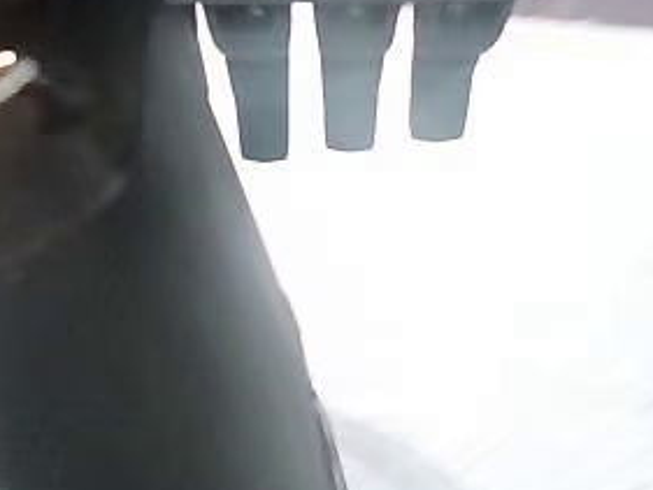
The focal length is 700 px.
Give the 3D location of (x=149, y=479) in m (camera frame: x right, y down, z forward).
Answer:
(-0.019, 0.025, 0.075)

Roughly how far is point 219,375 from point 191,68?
3.2 cm

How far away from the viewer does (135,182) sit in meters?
0.061

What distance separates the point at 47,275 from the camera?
0.060 meters

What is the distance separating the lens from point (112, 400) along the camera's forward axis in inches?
2.71

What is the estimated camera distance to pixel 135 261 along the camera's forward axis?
6.3cm

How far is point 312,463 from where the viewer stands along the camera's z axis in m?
0.092

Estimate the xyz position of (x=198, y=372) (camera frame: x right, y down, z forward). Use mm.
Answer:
(-13, 13, 72)

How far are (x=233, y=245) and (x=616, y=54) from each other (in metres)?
0.981

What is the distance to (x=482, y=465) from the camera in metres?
0.585

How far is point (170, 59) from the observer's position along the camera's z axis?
0.206ft

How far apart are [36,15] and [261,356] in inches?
1.70

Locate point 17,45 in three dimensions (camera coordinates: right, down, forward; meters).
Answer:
(-0.024, -0.015, 0.052)

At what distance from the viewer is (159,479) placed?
75 millimetres

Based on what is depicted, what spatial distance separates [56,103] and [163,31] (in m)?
0.014

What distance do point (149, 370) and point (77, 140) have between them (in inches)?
0.97

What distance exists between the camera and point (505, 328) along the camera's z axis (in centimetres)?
68.2
